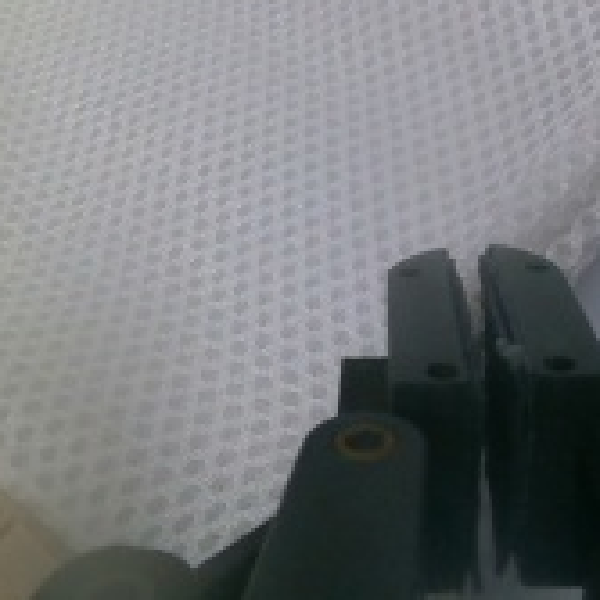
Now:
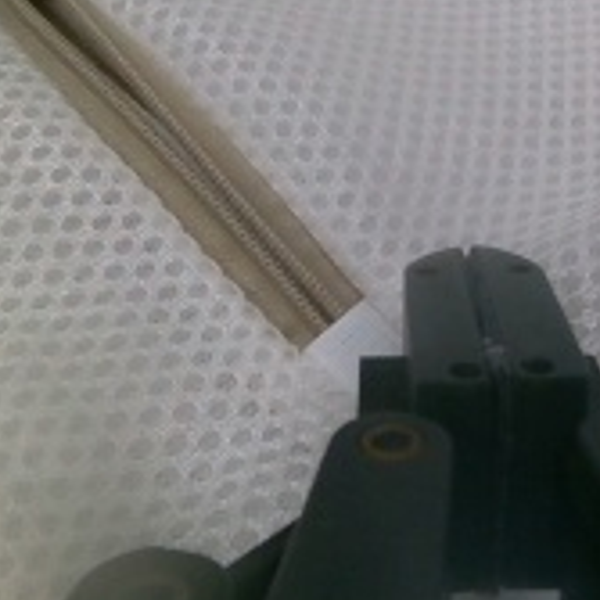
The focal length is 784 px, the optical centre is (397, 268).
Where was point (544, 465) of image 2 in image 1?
on the gripper
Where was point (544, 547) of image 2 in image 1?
on the gripper
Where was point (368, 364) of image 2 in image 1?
on the gripper
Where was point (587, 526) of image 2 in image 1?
on the gripper
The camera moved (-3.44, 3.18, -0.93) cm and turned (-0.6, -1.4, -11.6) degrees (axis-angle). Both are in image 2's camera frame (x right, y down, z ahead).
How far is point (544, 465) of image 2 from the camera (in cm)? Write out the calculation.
Match in image 1: it moves with the camera, so can't triangulate
Depth by eye ≈ 7.4 cm
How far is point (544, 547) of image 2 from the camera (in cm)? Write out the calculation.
Match in image 1: it moves with the camera, so can't triangulate
Depth by eye ≈ 7.5 cm
